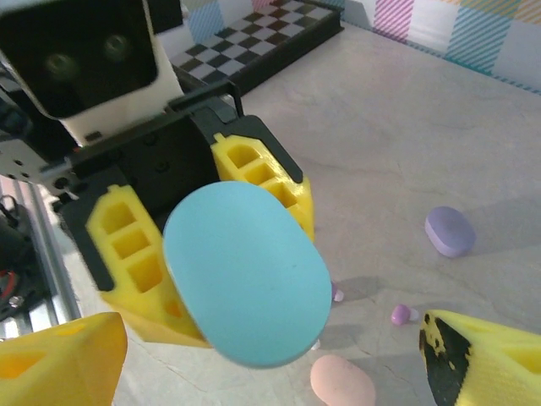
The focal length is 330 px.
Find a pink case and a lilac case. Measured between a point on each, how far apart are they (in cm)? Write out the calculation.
Pink case: at (342, 383), depth ~ 29.2 cm
Lilac case: at (448, 231), depth ~ 36.3 cm
Offset in the image plane ~ 18.5 cm
Depth offset = 36.3 - 29.2 = 7.1 cm
Straight-line distance = sqrt(offset in the image plane**2 + depth offset**2) = sqrt(18.5**2 + 7.1**2) = 19.8 cm
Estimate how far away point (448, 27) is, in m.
0.579
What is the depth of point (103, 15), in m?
0.093
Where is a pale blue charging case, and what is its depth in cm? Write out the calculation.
Position in the image: (254, 280)
Edge pixels: (197, 190), (299, 356)
Apparent size = sqrt((299 - 197)**2 + (356 - 190)**2) = 195 px
True size ~ 5.7 cm
Distance = focal length * true size / apparent size = 330 * 5.7 / 195 = 9.6 cm
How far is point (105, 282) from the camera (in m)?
0.105
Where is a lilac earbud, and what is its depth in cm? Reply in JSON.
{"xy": [401, 315], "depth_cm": 33.1}
